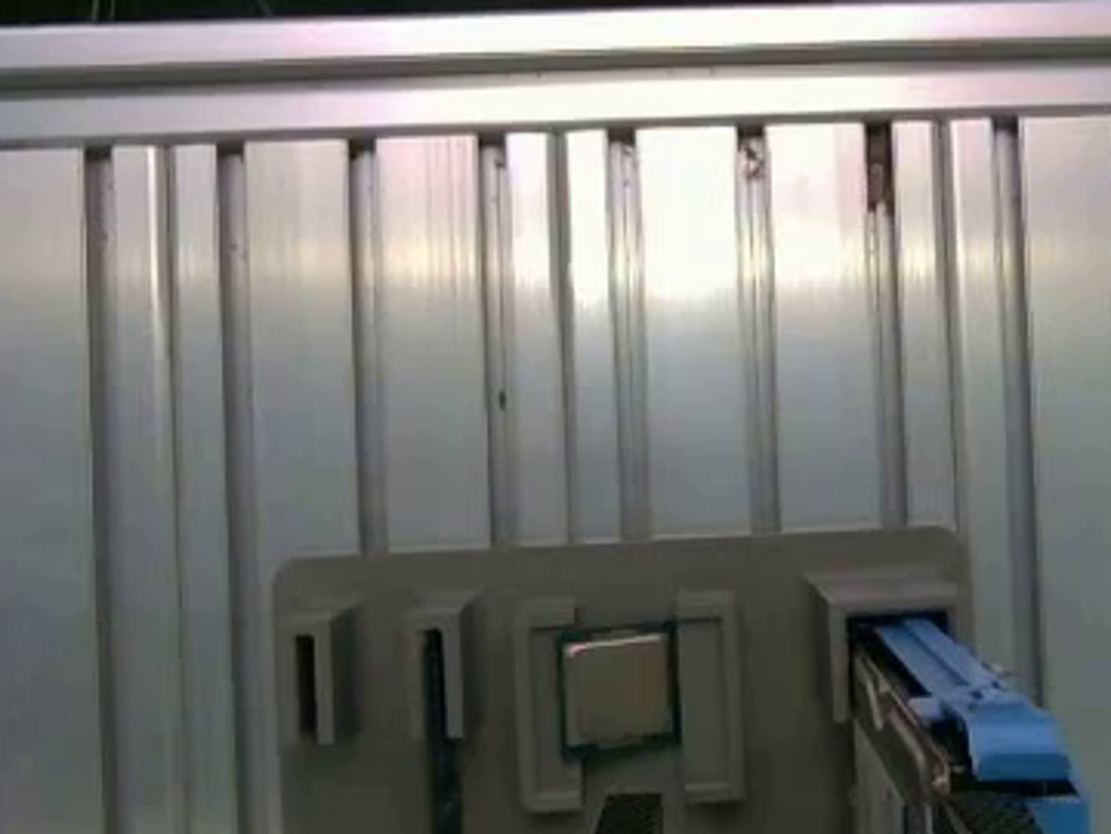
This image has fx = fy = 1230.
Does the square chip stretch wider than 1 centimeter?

yes

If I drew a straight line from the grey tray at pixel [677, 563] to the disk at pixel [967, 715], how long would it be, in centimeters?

15.2 centimeters or so.

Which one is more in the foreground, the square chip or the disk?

Pretty sure it's the disk.

